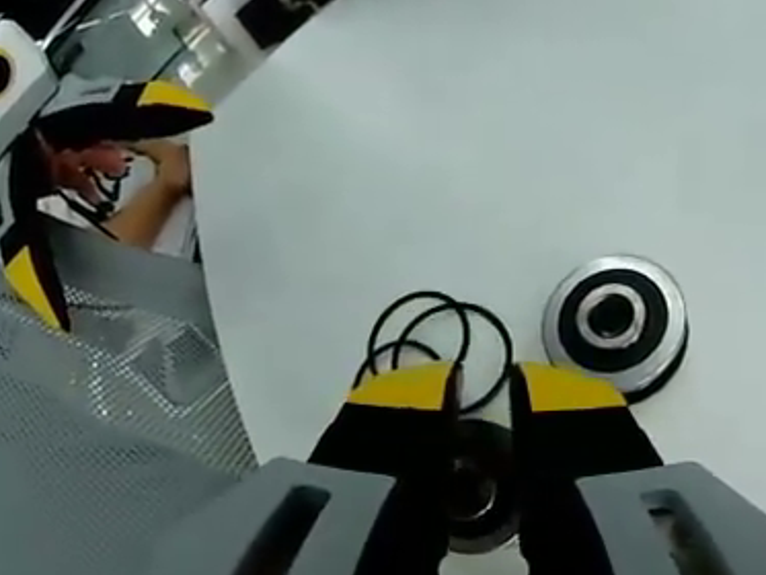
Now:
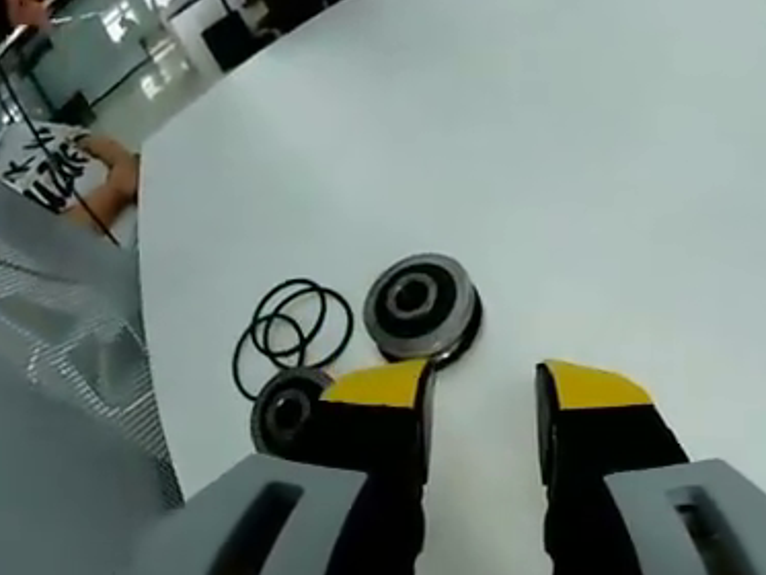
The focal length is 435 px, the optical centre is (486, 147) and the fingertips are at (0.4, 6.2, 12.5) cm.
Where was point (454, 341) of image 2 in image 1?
[657, 372]
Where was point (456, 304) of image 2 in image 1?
[668, 329]
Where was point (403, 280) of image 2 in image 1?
[597, 293]
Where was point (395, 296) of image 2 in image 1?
[587, 316]
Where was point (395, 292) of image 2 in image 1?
[587, 310]
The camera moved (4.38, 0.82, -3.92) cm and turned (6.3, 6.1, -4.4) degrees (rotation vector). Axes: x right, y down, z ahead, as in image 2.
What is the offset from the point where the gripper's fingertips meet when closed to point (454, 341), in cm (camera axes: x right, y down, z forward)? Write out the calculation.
Match in image 1: (657, 372)
Lens distortion: too large to triangulate
Estimated depth ≈ 13.3 cm
Right of the camera ≈ -1.1 cm
Down from the camera ≈ 6.4 cm
From the fingertips = (right, down, depth) - fingertips = (-1.1, 6.4, 13.3) - (0.4, 6.2, 12.5) = (-1.5, 0.2, 0.8) cm
If I closed now, would that point be between the fingertips? maybe
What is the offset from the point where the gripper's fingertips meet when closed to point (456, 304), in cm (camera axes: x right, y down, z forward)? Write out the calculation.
Match in image 1: (668, 329)
Lens distortion: too large to triangulate
Estimated depth ≈ 14.1 cm
Right of the camera ≈ -1.0 cm
Down from the camera ≈ 5.3 cm
From the fingertips = (right, down, depth) - fingertips = (-1.0, 5.3, 14.1) - (0.4, 6.2, 12.5) = (-1.4, -0.9, 1.6) cm
If I closed now, would that point be between the fingertips? no
